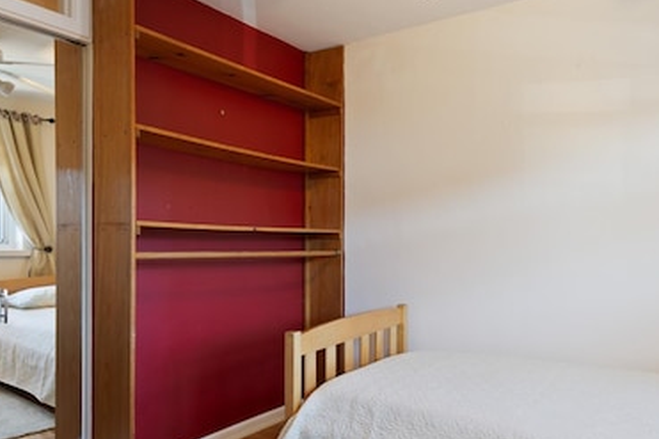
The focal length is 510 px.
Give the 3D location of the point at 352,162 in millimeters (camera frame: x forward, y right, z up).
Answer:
(3507, 172, 391)

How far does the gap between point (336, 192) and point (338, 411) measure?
181 cm

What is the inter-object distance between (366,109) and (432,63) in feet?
1.78

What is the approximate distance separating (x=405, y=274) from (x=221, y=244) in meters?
1.16

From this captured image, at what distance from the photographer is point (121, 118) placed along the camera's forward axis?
7.58 feet

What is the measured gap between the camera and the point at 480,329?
287 centimetres

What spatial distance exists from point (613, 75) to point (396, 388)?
74.9 inches

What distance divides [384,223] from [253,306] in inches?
39.6

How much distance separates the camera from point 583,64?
2584mm

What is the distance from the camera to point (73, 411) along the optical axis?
243 centimetres

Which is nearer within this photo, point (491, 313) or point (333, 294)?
point (491, 313)

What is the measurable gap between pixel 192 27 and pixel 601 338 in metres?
2.77

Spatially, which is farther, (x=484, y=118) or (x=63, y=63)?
(x=484, y=118)

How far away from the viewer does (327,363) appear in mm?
2437

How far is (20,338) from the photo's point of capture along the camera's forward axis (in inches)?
90.9

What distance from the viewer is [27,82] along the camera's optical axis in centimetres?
232

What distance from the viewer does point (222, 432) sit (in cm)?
301

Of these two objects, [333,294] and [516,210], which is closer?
[516,210]

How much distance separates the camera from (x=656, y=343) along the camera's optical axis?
233 cm

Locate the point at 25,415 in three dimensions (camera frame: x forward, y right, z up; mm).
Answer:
(2304, -1307, -851)

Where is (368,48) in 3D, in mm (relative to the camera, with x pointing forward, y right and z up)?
(3430, 277, 1149)

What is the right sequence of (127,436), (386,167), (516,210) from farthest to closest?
1. (386,167)
2. (516,210)
3. (127,436)

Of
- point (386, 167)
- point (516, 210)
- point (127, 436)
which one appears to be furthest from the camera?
point (386, 167)
